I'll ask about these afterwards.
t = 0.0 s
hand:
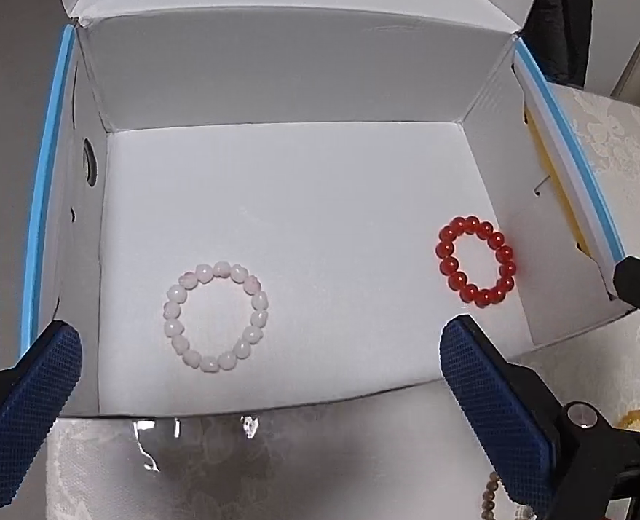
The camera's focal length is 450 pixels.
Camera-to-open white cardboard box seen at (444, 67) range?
~32.7 centimeters.

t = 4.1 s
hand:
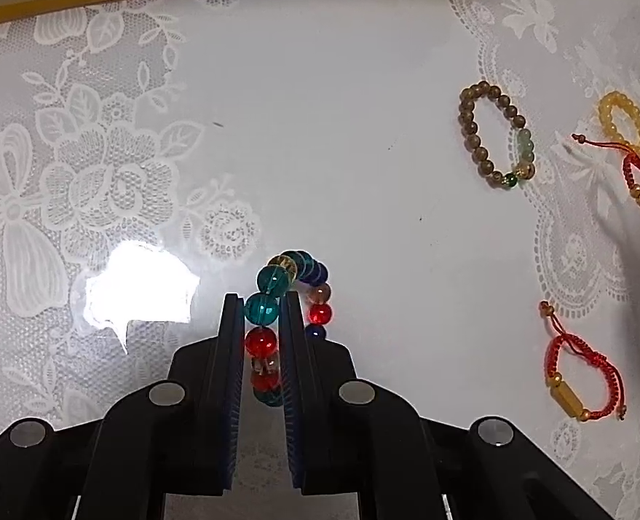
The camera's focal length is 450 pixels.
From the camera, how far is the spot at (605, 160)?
~27.6 centimeters.

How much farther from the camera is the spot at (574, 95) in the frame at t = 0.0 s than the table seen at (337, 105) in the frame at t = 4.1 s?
26.7 centimeters.

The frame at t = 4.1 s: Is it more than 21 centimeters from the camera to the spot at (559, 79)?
Yes.

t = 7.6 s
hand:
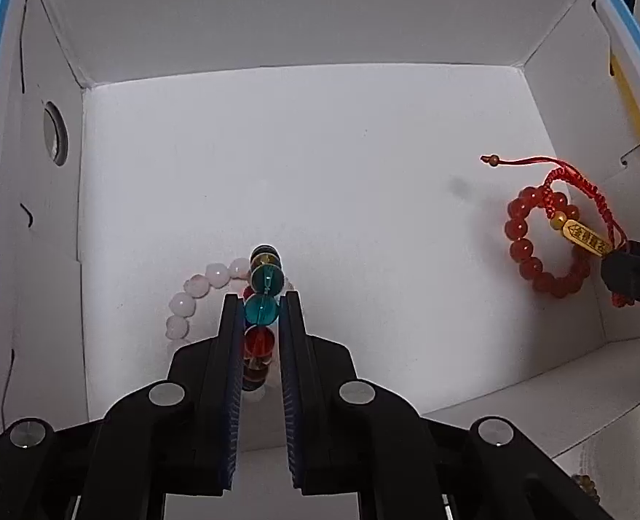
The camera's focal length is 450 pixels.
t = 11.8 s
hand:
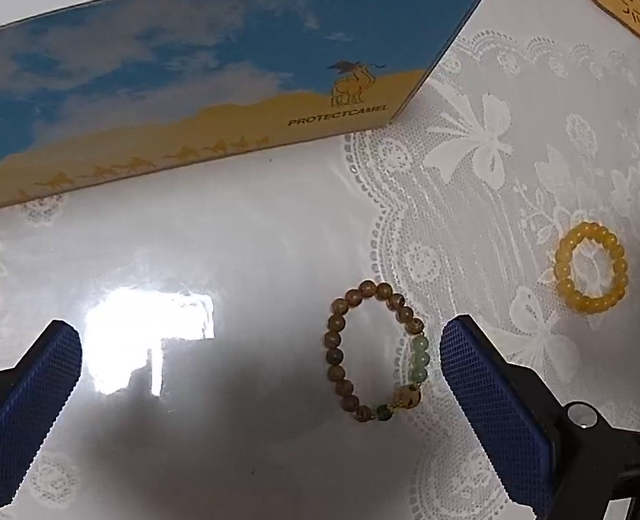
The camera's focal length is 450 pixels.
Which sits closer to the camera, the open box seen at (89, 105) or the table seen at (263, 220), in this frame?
The open box.

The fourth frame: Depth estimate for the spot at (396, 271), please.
~22.3 centimeters.

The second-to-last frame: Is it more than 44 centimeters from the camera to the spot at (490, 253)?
No.

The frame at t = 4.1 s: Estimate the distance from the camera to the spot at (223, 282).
~18.2 centimeters.

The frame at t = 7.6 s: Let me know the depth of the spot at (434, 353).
~24.2 centimeters.

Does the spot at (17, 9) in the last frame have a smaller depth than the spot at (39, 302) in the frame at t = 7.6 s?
No.

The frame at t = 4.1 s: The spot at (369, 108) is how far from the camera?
~22.1 centimeters.

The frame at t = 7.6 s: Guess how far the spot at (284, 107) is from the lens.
~25.8 centimeters.

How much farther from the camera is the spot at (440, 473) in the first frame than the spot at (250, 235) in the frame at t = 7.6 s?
5.4 centimeters.

